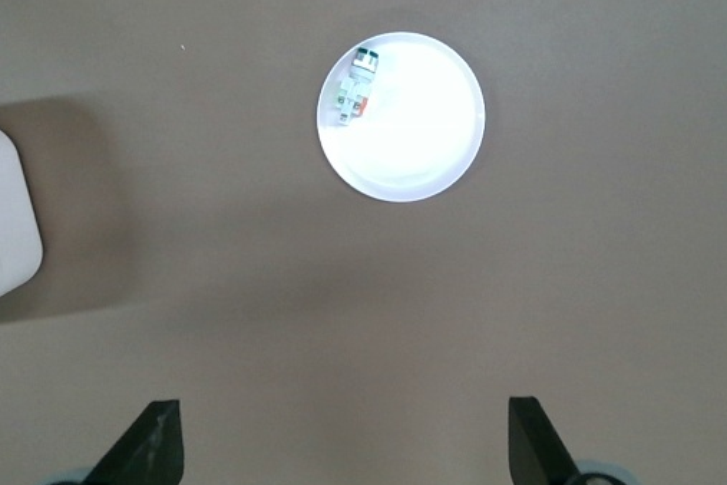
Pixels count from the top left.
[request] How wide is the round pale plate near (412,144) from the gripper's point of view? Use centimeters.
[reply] 18.4
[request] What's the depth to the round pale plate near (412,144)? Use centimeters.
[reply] 62.6
